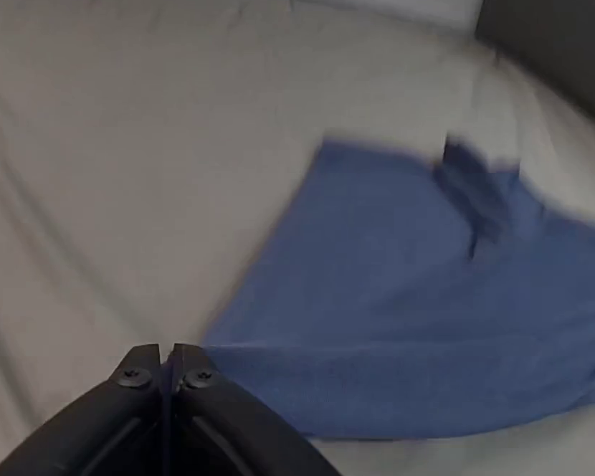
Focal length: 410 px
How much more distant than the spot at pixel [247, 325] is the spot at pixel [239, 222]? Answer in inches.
3.1 in
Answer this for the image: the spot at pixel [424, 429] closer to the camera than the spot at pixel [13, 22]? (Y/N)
Y
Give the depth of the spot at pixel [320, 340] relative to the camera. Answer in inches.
12.0 in
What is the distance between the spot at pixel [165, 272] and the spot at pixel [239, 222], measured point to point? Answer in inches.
3.6 in
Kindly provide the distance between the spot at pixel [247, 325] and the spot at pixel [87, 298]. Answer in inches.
4.8 in
